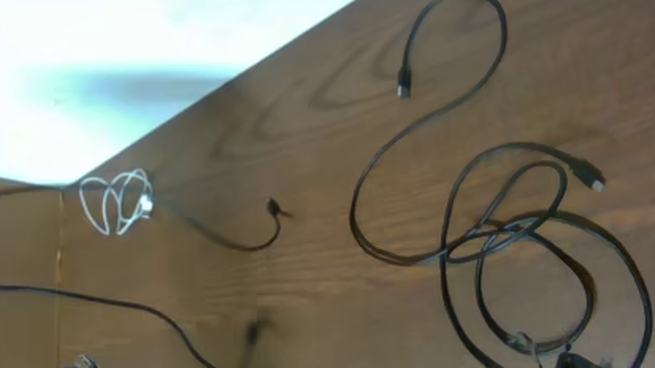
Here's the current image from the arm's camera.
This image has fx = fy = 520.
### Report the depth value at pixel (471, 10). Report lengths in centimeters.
I'd estimate 54.7 cm.

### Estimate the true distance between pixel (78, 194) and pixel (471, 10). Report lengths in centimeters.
Estimated: 84.9 cm.

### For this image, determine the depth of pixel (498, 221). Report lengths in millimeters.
That's 484 mm.

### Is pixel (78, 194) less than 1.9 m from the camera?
yes

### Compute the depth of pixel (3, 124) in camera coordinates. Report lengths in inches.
Roughly 32.2 in from the viewpoint.

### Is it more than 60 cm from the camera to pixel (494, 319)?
no

